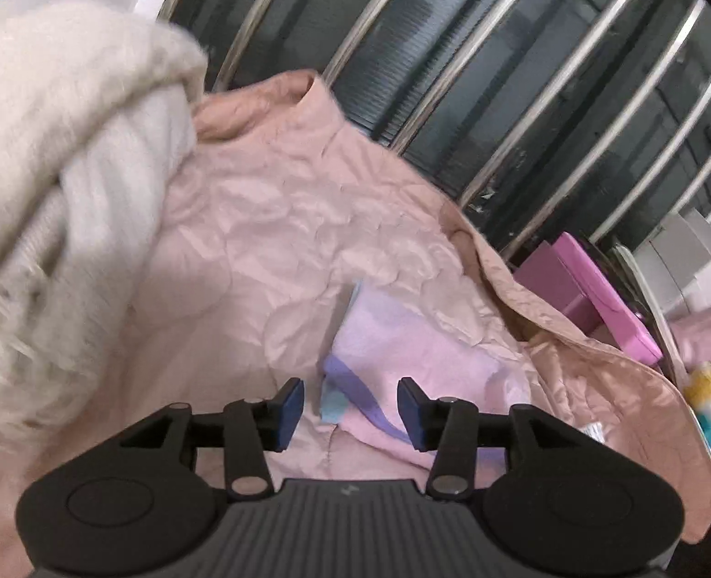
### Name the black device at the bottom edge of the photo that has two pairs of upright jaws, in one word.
Gripper

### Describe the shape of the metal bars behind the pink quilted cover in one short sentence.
They are long, straight and thin.

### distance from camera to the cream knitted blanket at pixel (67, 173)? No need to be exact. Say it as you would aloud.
Four inches.

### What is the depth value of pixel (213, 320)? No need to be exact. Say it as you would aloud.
Seven inches.

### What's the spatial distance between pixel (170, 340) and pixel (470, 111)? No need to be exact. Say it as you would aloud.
Twenty inches.

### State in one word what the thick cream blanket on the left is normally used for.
Warmth

